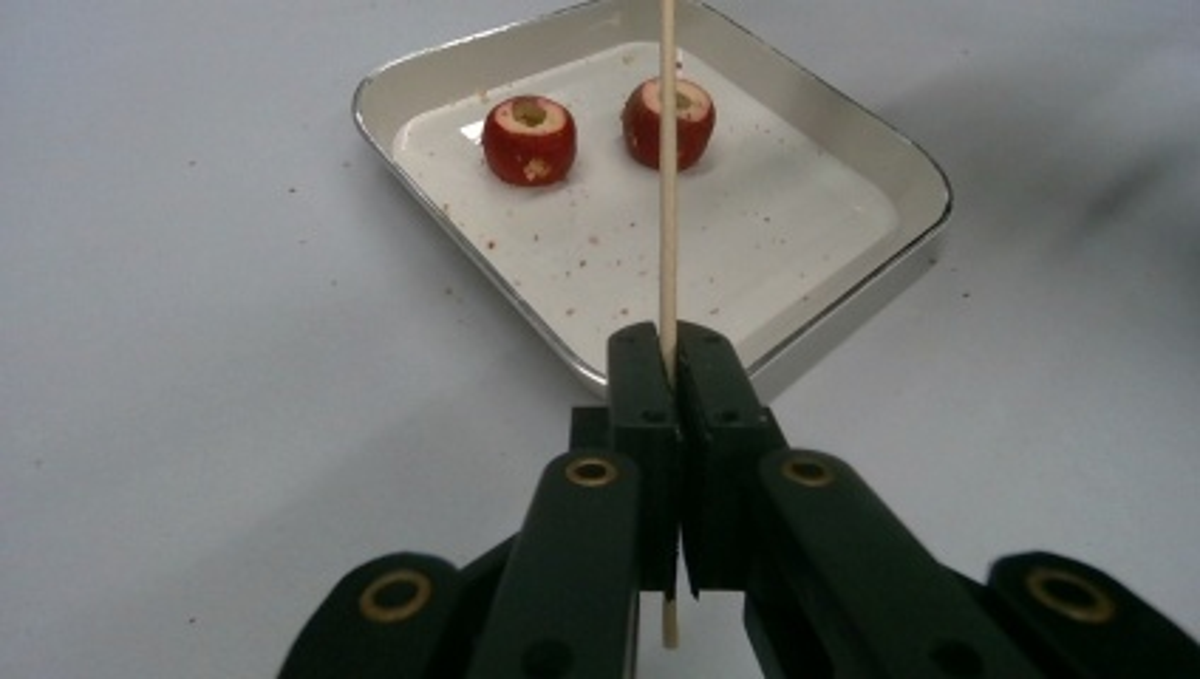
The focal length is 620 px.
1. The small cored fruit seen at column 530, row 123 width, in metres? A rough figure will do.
Something like 0.03 metres.
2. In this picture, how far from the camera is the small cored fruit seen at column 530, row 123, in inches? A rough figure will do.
The depth is 8 inches.
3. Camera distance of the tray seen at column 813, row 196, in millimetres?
It's roughly 209 millimetres from the lens.
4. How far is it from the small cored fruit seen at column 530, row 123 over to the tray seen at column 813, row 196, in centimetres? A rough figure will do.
Roughly 10 centimetres.
